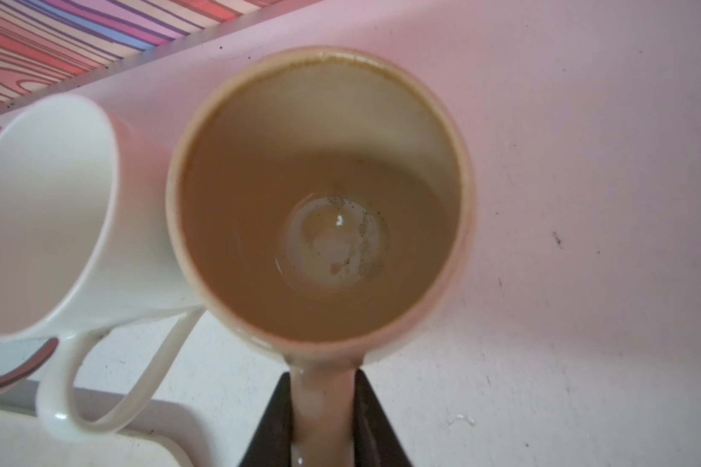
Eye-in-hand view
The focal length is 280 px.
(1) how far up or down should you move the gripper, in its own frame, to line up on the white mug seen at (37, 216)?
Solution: up by 3.4 cm
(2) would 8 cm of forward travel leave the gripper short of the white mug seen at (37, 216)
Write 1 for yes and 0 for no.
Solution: 0
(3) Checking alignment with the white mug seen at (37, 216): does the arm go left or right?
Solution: left
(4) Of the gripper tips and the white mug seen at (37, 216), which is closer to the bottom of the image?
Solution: the gripper tips
